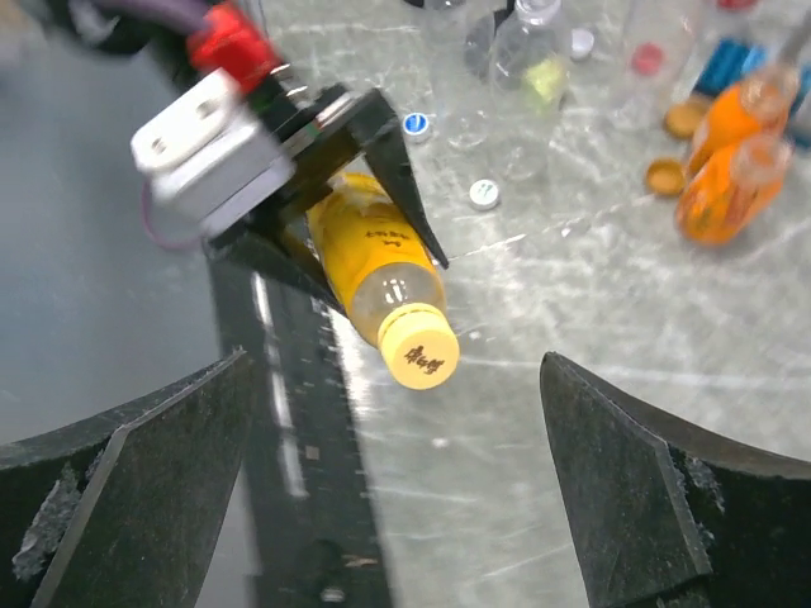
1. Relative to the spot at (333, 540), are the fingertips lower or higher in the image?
higher
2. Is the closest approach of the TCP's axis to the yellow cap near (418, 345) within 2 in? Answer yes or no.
yes
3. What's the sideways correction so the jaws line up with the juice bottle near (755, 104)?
right 11.5 in
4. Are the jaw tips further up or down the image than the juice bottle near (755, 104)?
down
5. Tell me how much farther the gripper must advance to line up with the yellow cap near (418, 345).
1.2 in
